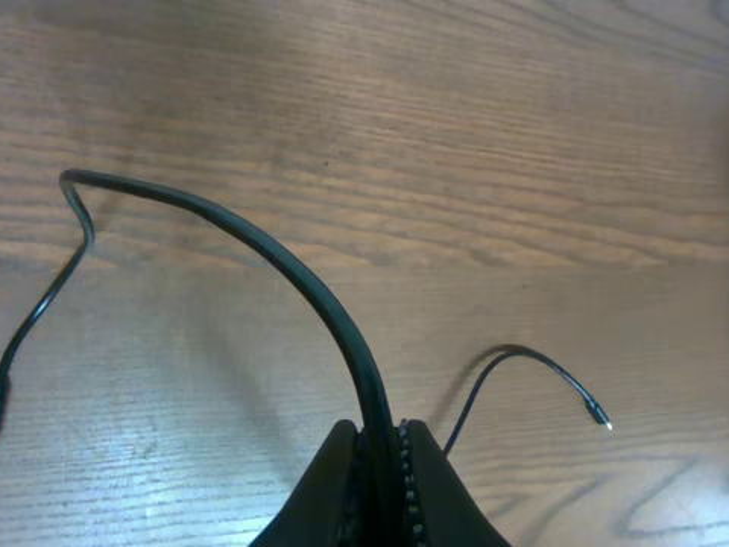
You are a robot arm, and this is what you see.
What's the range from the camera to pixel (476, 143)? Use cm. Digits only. 38.2
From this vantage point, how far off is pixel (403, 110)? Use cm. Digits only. 36.2
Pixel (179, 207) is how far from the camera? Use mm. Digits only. 308
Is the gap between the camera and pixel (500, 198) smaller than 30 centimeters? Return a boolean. False
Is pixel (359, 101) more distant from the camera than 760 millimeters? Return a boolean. False
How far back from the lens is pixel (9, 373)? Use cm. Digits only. 27.6
